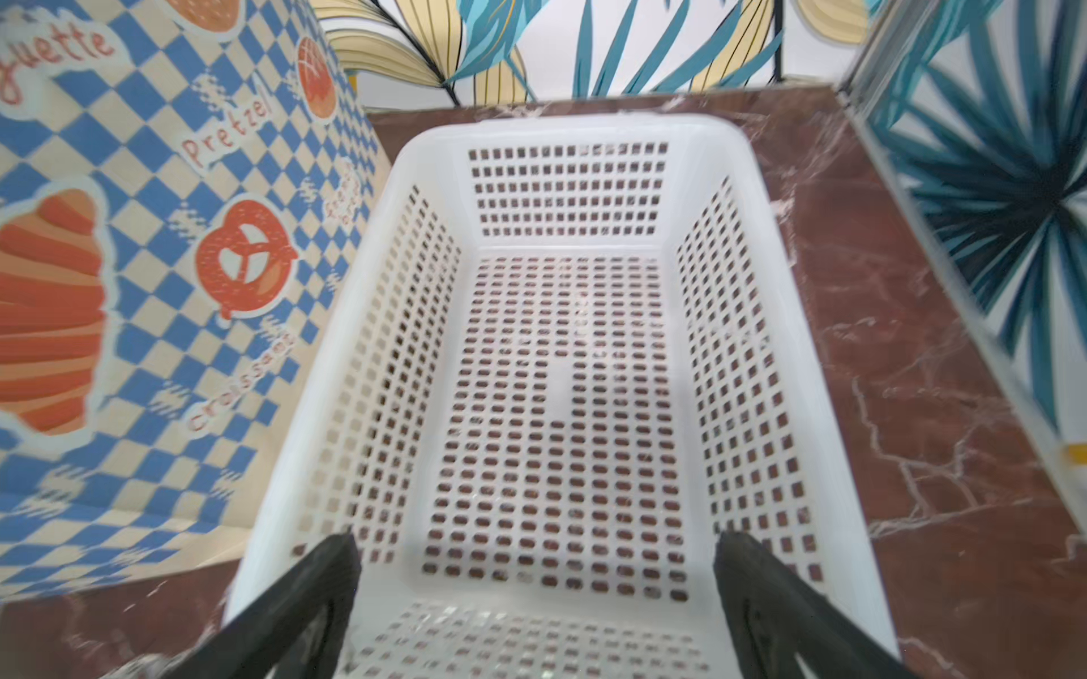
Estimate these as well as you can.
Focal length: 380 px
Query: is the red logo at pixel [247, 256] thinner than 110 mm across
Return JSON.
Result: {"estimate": true}
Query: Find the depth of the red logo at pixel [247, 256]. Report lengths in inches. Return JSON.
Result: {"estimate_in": 7.7}
